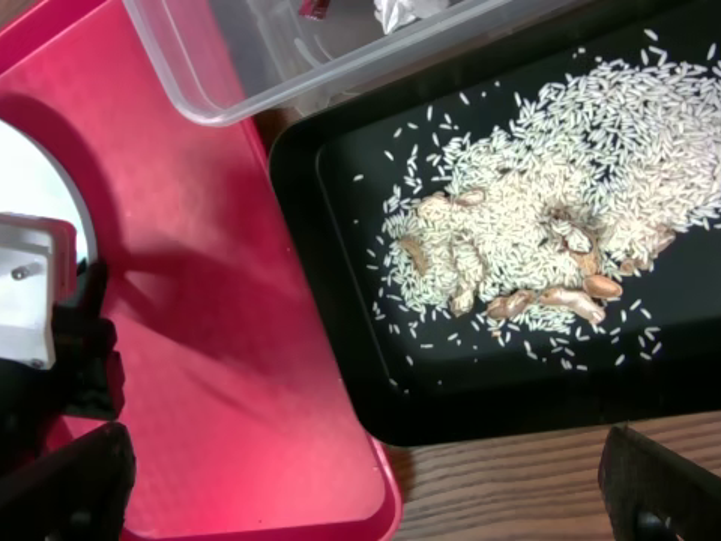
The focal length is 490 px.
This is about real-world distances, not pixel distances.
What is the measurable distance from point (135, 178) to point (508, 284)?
9.78 inches

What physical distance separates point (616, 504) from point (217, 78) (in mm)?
200

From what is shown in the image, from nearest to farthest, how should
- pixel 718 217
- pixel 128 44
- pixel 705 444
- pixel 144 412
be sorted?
pixel 718 217 < pixel 705 444 < pixel 128 44 < pixel 144 412

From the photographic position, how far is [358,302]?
0.299m

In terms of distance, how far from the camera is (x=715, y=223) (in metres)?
0.230

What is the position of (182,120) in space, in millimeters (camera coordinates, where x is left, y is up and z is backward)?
(111, 93, -303)

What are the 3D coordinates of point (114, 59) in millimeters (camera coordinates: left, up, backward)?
(154, 133, -306)

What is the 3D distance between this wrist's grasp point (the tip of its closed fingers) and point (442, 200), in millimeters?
189

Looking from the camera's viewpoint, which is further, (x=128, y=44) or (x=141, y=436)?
(x=141, y=436)

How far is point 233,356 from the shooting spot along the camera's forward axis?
0.343m

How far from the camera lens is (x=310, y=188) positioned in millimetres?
280

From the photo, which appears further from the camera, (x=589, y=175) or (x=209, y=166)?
(x=209, y=166)

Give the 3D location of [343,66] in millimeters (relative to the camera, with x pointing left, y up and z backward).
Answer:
(6, 70, -167)

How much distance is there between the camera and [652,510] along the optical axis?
78 millimetres

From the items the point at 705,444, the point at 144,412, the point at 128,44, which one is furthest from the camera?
the point at 144,412

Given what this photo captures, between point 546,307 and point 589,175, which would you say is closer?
point 589,175

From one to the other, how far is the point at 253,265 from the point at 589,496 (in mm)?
251

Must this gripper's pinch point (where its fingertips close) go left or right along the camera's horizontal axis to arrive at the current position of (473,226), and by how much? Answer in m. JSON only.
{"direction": "right", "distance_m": 0.060}

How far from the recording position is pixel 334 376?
321mm

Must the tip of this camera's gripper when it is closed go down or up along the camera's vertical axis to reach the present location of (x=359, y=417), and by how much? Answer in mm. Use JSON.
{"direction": "down", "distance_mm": 49}

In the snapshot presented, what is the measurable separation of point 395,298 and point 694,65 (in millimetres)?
186

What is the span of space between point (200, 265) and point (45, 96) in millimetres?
156

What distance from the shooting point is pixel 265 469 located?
36.3cm

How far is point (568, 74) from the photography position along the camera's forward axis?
23.2 cm

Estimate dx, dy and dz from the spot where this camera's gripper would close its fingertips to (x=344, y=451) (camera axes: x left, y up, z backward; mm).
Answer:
(12, -90, -241)

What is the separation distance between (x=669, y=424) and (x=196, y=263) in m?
0.301

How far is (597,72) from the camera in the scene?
0.228 metres
